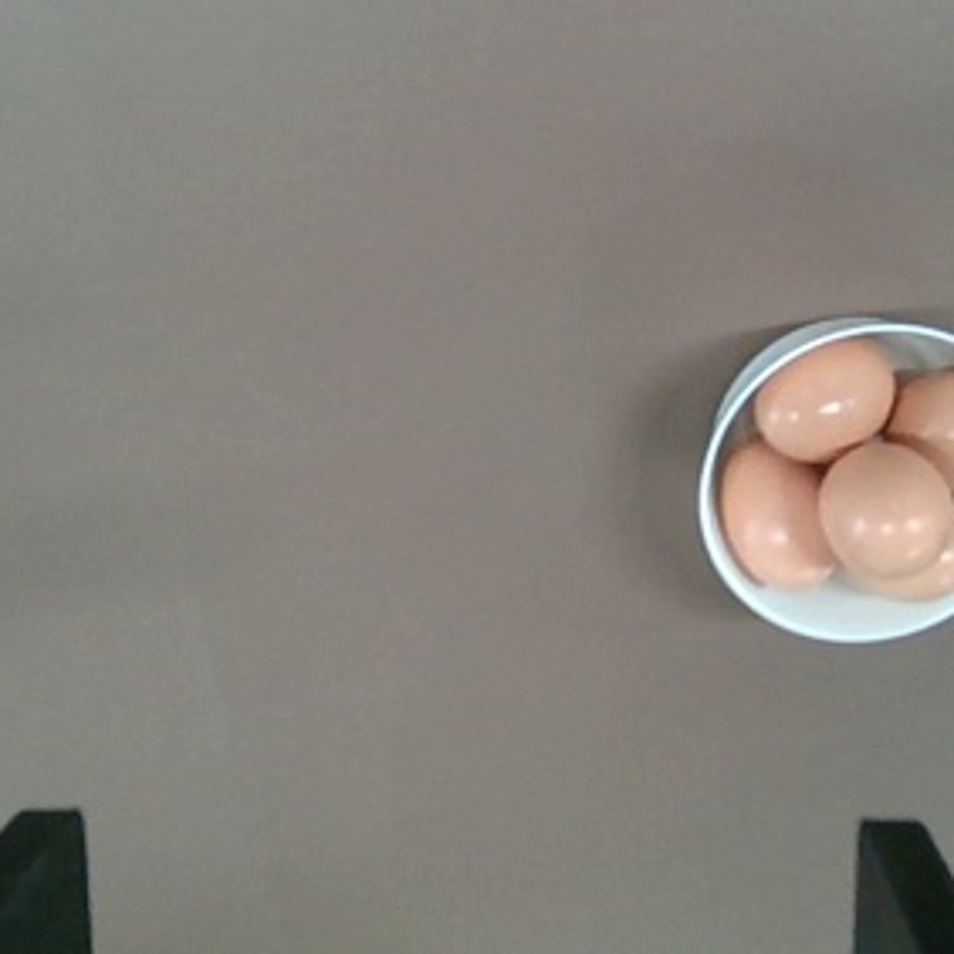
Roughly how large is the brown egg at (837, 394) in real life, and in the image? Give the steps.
Actual size ≈ 5.1 cm
Edges: (762, 433), (889, 369)
Apparent size = sqrt((889 - 762)^2 + (433 - 369)^2) = 142 px
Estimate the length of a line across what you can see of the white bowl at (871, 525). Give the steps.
Actual size ≈ 11.6 cm
Edges: (871, 319), (871, 641)
Apparent size = 641 - 319 = 322 px
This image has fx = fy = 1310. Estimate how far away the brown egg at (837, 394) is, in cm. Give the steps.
Depth = focal length * actual size / apparent size = 1310 * 5.1 / 142 = 47.0 cm
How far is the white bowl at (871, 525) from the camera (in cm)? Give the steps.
Depth = focal length * actual size / apparent size = 1310 * 11.6 / 322 = 47.2 cm
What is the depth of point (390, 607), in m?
0.503
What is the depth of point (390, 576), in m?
0.498
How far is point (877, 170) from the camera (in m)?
0.455
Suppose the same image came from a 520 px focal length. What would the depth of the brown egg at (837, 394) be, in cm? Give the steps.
Depth = focal length * actual size / apparent size = 520 * 5.1 / 142 = 18.7 cm
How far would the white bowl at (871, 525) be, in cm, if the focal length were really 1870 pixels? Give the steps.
Depth = focal length * actual size / apparent size = 1870 * 11.6 / 322 = 67.4 cm
